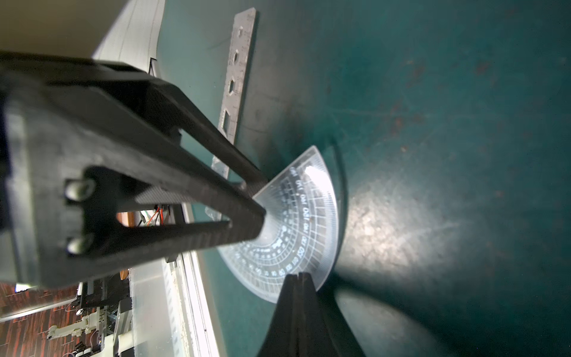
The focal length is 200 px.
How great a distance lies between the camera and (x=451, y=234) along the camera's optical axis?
63mm

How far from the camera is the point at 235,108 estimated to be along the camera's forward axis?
159 mm

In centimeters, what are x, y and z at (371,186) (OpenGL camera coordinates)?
(3.4, -0.4, -8.2)

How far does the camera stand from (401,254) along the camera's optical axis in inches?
2.87

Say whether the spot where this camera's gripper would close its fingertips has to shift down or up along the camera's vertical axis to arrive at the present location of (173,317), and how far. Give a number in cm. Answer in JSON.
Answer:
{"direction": "down", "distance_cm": 11.2}

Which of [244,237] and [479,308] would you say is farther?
[244,237]

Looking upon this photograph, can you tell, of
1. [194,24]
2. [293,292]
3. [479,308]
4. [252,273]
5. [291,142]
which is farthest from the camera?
[194,24]

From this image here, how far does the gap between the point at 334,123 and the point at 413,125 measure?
3.4 cm

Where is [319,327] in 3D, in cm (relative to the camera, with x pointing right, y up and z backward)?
(1.0, -4.5, -6.4)

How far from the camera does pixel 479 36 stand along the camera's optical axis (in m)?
0.061

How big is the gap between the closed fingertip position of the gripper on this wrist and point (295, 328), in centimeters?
2.9

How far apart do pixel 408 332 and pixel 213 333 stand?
16.7 cm

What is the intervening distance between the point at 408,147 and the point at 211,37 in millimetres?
214

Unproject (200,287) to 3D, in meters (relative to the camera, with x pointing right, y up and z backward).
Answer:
(-0.086, -0.103, -0.198)

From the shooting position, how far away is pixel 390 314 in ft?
0.244

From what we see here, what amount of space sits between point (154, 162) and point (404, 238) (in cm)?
8.8

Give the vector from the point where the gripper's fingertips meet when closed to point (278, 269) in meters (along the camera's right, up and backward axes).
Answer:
(-0.011, -0.001, -0.024)

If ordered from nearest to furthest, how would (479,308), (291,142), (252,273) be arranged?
(479,308)
(291,142)
(252,273)

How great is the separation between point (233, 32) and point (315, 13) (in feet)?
0.301

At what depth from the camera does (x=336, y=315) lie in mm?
90

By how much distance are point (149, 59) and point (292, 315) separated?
1.675 ft

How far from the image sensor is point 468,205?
0.061 meters

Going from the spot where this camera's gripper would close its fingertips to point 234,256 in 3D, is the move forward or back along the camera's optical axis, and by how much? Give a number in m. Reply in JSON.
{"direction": "forward", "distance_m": 0.055}

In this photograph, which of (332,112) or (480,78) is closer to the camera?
(480,78)

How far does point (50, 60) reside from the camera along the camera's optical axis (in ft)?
0.239

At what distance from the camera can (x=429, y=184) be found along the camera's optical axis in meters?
0.068

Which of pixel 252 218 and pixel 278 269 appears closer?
pixel 252 218
